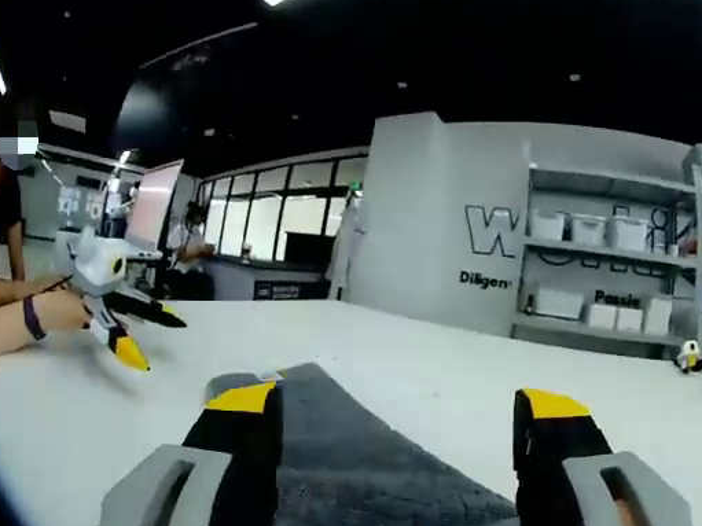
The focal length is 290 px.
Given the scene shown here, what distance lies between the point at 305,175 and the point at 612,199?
13.262 ft

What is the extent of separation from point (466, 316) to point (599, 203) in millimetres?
1613

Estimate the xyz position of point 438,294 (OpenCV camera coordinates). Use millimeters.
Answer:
(810, 296, 2598)

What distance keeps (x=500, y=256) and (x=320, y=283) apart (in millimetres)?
1701

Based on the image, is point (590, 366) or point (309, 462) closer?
point (309, 462)

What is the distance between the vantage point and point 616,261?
166.7 centimetres

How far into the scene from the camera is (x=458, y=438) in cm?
27.8

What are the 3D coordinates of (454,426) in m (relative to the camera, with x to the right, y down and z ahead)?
(0.123, 0.208, 0.309)

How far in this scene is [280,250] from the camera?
177.13 inches

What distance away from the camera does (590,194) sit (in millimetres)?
1811

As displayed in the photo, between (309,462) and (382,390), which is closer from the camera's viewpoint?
(309,462)

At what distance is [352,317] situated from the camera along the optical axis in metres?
0.94

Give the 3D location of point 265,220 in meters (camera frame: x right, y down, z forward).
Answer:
(-1.465, -0.714, 4.792)

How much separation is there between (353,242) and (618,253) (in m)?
2.26

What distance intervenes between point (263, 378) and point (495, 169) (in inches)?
105.97

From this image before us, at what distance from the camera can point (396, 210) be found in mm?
2757

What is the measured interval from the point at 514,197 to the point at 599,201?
0.82 metres

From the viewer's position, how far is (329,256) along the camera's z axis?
377.1 centimetres

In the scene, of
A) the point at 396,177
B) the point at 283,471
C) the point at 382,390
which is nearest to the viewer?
the point at 283,471

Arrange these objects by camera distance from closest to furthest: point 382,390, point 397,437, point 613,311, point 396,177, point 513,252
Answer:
point 397,437 → point 382,390 → point 613,311 → point 513,252 → point 396,177

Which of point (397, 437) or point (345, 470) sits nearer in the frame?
point (345, 470)

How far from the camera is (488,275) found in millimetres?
2353

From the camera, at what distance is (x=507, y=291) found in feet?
7.34
